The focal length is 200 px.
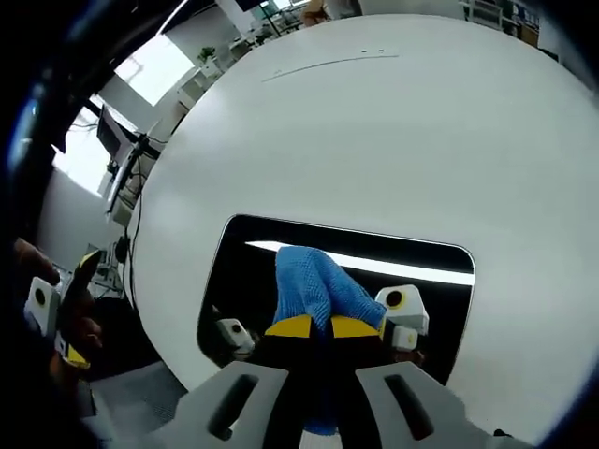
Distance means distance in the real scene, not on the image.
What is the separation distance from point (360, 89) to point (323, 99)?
0.171 feet

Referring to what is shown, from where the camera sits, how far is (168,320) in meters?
0.20

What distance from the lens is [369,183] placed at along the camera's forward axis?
154 millimetres

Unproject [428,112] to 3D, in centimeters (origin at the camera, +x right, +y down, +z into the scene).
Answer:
(12.5, -12.2, 15.5)

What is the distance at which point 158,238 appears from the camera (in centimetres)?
27.4

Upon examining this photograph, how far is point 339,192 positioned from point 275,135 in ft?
0.42

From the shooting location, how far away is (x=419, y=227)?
12.6 centimetres

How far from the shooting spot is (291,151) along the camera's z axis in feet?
0.67

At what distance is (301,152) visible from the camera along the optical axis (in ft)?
0.65

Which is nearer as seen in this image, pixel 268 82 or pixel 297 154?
pixel 297 154

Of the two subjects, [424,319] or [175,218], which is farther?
[175,218]

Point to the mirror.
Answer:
[248, 267]

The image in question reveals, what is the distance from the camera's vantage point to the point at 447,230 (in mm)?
117

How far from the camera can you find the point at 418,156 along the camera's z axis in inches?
5.69

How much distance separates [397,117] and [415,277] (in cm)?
15.9

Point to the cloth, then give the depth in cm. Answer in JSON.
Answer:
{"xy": [314, 279], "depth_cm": 11.5}

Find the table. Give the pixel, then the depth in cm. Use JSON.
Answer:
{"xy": [374, 131], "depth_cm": 17.1}

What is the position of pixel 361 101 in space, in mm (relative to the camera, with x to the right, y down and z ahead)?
(61, -150, 194)

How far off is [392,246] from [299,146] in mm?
143

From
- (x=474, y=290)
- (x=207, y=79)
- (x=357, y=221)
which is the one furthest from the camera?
(x=207, y=79)
